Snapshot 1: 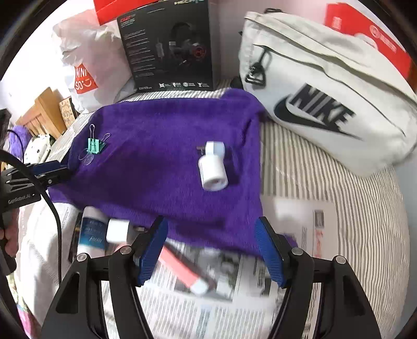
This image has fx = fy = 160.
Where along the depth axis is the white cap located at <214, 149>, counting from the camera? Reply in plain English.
Somewhere near 19.4 centimetres.
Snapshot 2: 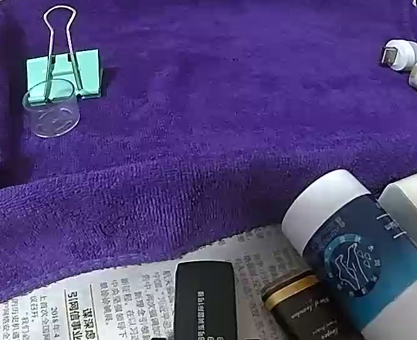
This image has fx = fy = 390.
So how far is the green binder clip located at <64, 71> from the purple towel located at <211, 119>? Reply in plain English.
About 8.4 centimetres apart.
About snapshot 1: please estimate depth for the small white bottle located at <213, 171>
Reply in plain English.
Depth: 17.0 centimetres.
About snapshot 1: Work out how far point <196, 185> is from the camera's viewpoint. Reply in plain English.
That's 19.2 centimetres.
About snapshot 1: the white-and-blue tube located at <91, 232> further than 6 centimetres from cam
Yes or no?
yes
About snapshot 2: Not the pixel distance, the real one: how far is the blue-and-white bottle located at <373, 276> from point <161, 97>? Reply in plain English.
Roughly 14.0 centimetres.
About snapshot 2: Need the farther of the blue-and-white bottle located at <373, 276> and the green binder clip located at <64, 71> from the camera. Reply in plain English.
The green binder clip, it's more distant.
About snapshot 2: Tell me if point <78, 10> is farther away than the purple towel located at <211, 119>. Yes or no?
yes
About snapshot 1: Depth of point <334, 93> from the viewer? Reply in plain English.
About 14.3 centimetres from the camera.
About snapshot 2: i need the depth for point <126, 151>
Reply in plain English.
Around 17.4 centimetres.
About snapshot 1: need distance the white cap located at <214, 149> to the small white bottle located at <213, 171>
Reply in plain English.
Straight line: 3.7 centimetres.
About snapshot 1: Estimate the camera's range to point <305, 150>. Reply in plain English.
Point <305, 150> sits about 22.0 centimetres away.
